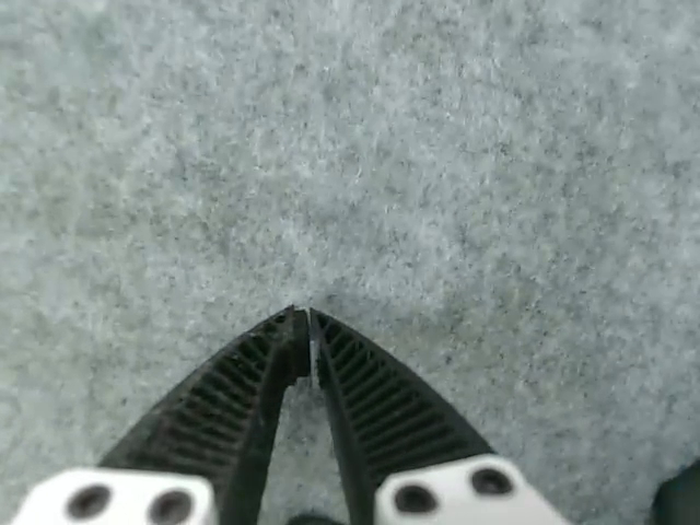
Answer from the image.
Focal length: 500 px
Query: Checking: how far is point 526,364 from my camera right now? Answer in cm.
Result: Somewhere near 14.6 centimetres.
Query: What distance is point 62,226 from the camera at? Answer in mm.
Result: I'd estimate 131 millimetres.
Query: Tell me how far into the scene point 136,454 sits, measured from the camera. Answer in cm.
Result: The depth is 8.3 centimetres.
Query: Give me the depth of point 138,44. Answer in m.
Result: 0.135 metres from the camera.
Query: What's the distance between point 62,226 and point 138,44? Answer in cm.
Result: I get 5.3 centimetres.
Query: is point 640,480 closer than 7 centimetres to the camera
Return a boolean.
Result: false
